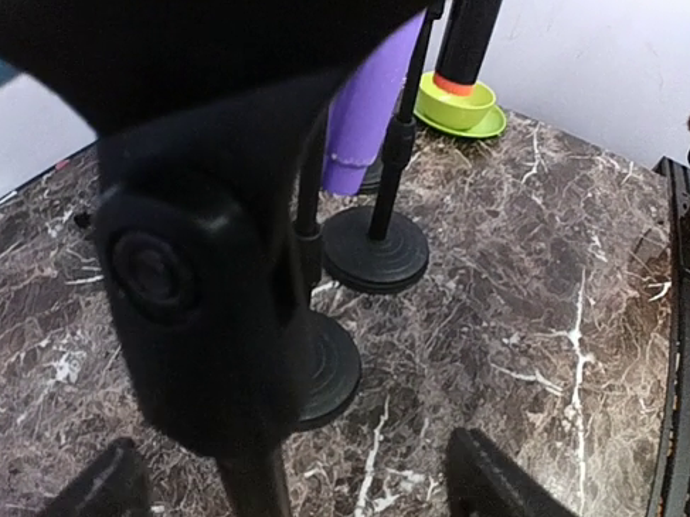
Distance from the claw tips to the thin stand at (374, 247) is estimated at 14 in.
